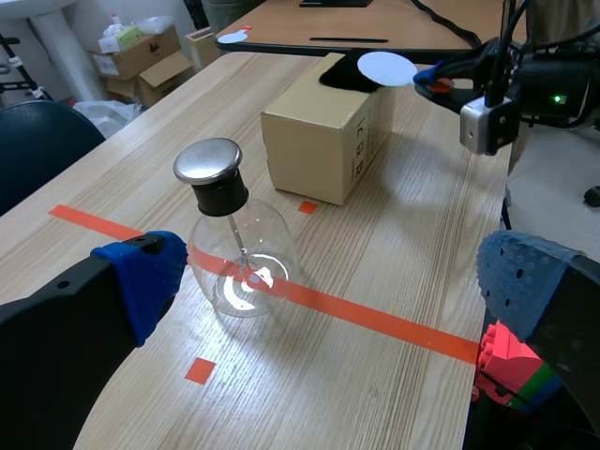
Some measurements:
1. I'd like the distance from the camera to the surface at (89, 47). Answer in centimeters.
216.6cm
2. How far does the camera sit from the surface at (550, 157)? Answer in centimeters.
157.1cm
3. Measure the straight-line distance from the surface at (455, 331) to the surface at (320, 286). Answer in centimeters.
12.6cm
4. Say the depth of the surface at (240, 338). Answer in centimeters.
32.8cm
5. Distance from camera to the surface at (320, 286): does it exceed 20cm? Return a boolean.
true
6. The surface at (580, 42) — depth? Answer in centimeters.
30.3cm
